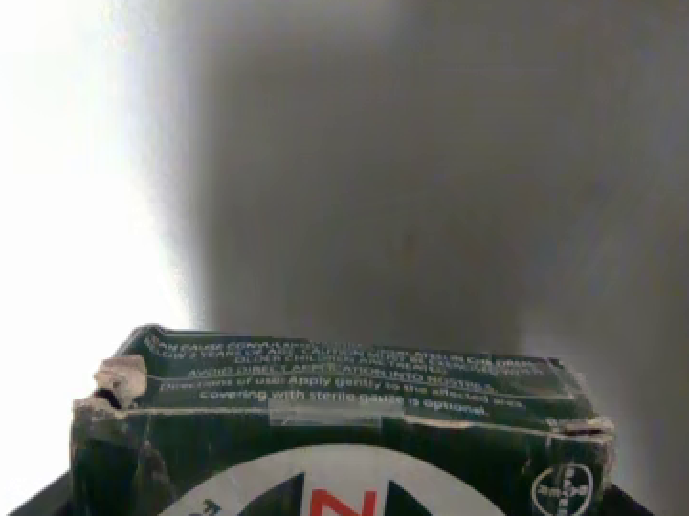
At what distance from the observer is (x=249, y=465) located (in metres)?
0.068

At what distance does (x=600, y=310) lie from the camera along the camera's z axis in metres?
0.135

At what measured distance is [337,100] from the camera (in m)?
0.129

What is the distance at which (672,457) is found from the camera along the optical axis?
0.454 ft

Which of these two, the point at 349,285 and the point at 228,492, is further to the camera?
the point at 349,285

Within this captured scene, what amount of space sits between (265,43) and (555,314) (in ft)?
0.274

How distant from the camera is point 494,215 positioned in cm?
13.2

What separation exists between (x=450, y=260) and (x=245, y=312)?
0.149ft

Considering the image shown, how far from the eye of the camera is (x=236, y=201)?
132mm

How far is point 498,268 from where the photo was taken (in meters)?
0.134

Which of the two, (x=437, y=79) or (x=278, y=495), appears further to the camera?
(x=437, y=79)

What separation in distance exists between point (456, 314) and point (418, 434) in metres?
0.068

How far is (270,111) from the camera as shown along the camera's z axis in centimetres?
13.0

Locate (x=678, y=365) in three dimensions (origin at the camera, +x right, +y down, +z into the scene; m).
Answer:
(0.072, 0.023, 0.136)

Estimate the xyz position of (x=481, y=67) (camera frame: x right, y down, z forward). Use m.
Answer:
(0.028, -0.039, 0.129)

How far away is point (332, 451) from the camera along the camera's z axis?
0.226ft

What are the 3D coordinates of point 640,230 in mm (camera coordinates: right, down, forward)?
(62, -6, 133)

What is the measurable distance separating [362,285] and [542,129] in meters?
0.049

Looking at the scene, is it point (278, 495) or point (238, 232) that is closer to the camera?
point (278, 495)

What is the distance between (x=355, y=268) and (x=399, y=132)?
3.0 centimetres

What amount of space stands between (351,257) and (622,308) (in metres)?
0.059
